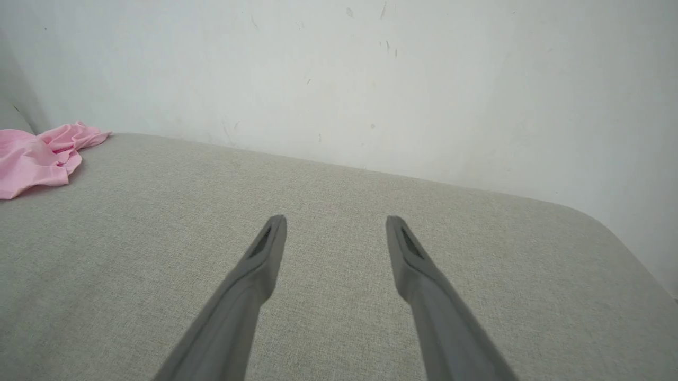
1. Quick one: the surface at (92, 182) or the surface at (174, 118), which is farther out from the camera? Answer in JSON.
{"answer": "surface at (174, 118)"}
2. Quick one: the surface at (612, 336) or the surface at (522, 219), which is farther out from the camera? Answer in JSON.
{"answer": "surface at (522, 219)"}
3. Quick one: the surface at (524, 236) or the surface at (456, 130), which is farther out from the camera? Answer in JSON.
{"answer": "surface at (456, 130)"}
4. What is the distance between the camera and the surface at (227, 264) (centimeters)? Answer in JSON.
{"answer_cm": 27.1}
